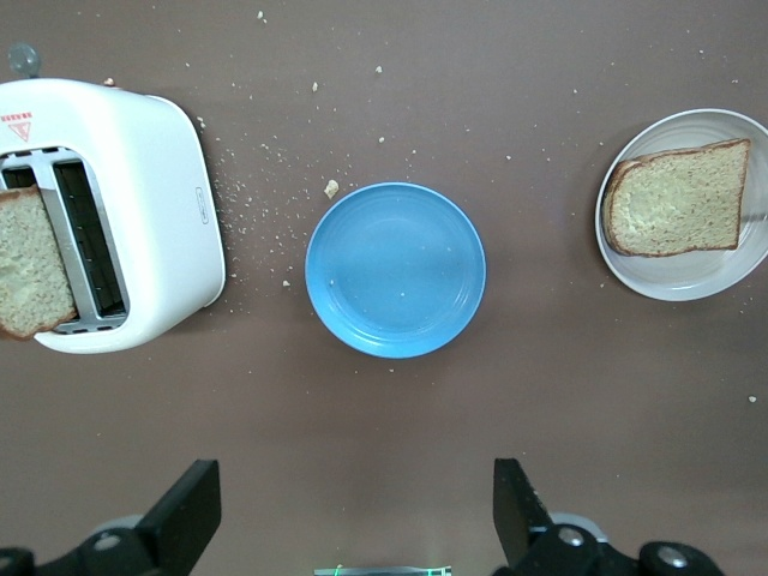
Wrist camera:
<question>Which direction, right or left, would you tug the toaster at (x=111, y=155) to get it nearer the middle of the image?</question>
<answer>Right.</answer>
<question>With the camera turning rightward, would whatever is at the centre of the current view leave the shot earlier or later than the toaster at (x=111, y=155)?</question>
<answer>Later.</answer>
